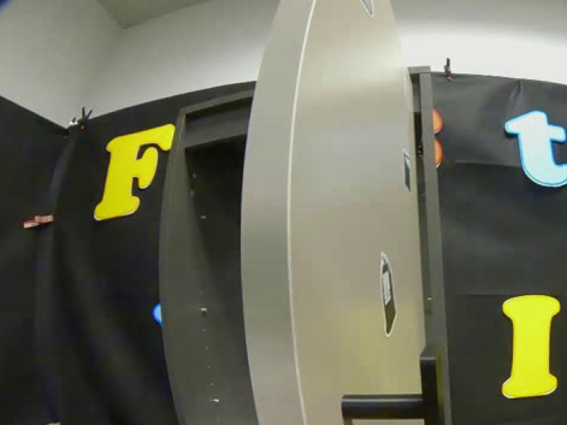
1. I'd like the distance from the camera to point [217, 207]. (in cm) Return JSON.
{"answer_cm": 68.2}
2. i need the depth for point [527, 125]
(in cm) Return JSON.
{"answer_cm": 94.5}
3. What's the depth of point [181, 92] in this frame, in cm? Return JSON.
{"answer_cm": 124.3}
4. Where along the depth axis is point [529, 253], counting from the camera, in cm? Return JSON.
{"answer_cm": 83.8}
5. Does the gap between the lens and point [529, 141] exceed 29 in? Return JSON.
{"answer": true}
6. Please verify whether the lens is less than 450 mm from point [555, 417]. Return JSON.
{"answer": false}
